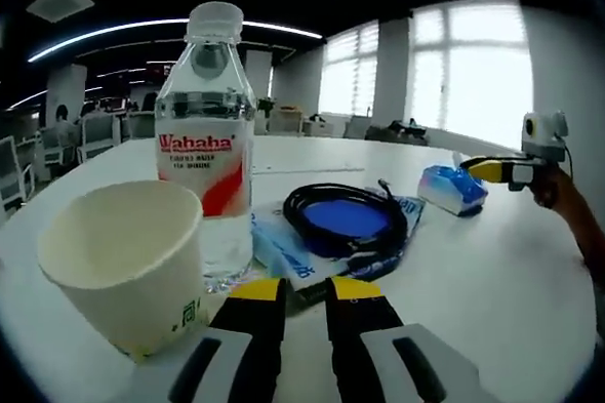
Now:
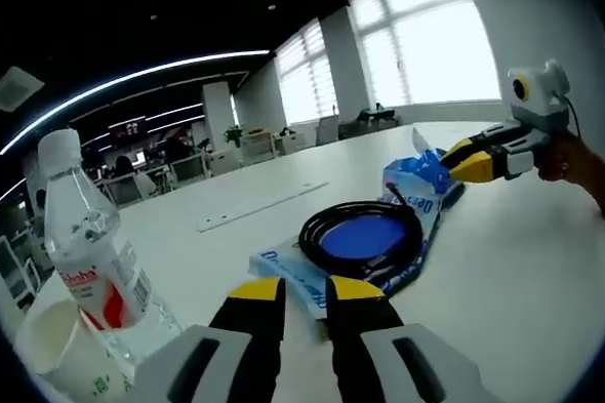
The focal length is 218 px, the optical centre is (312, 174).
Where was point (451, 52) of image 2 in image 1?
[494, 94]
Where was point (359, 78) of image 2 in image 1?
[401, 89]
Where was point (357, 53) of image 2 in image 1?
[406, 66]
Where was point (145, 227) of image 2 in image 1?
hidden
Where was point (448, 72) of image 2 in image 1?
[486, 111]
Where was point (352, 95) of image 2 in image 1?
[389, 103]
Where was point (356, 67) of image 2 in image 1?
[401, 78]
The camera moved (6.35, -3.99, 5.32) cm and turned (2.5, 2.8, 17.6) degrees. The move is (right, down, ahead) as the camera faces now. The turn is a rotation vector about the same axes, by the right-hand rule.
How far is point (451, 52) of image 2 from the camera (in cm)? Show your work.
Same point in image 1: (494, 94)
Lens distortion: too large to triangulate
Depth ≈ 159.7 cm
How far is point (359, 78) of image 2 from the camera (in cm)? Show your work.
Same point in image 1: (401, 89)
Lens distortion: too large to triangulate
Depth ≈ 263.4 cm
